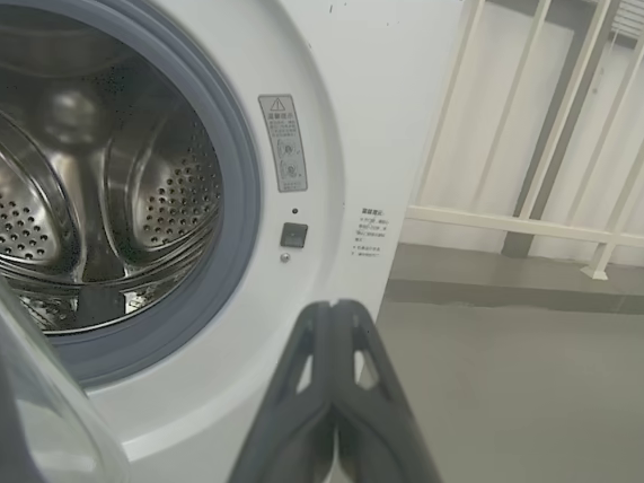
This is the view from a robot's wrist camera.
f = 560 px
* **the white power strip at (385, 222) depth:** No white power strip in view.
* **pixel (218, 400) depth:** 52 cm.
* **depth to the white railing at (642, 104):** 142 cm.
